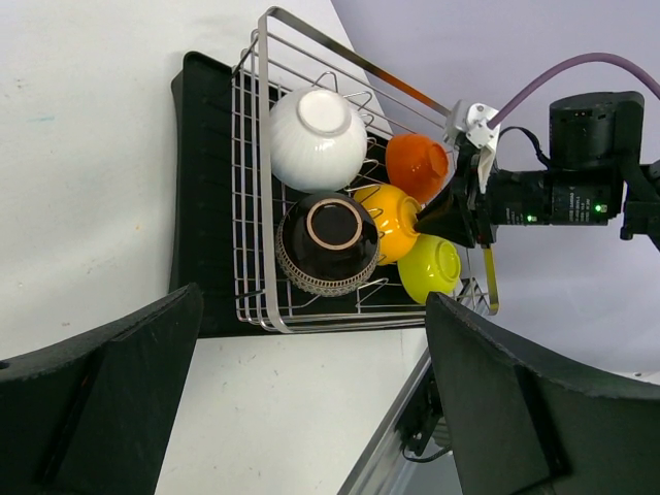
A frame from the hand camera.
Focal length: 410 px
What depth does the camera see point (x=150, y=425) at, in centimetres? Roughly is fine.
Around 11 centimeters
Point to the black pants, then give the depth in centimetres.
I can't see the black pants here.
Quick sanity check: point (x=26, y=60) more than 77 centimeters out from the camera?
No
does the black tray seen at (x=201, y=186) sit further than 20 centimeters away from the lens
Yes
